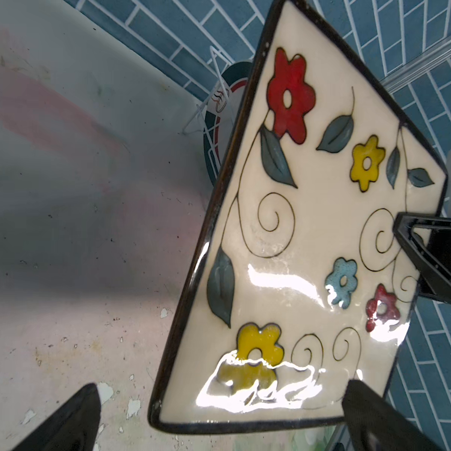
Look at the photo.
jaw tips to the flowered plate near [292, 318] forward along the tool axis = 55 millimeters
the flowered plate near [292, 318] lateral offset from the gripper axis = 42 millimeters right
